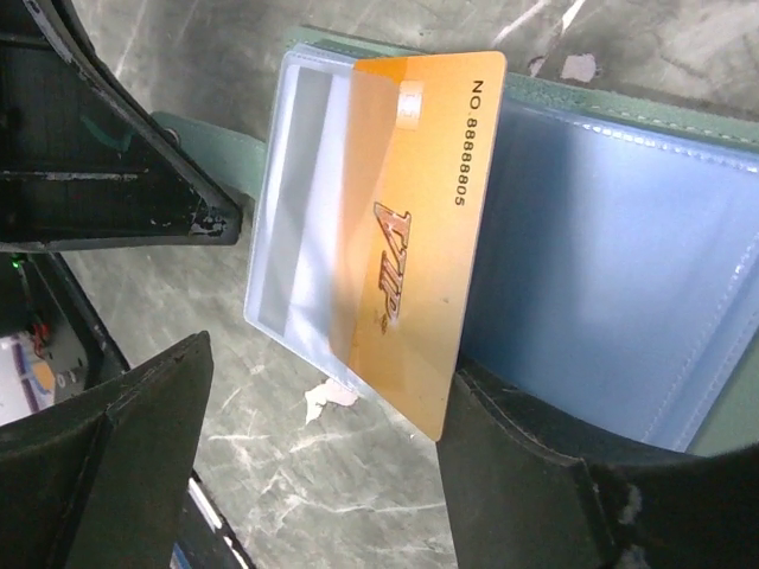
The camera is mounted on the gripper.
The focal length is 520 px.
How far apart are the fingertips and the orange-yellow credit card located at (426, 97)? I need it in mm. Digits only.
74
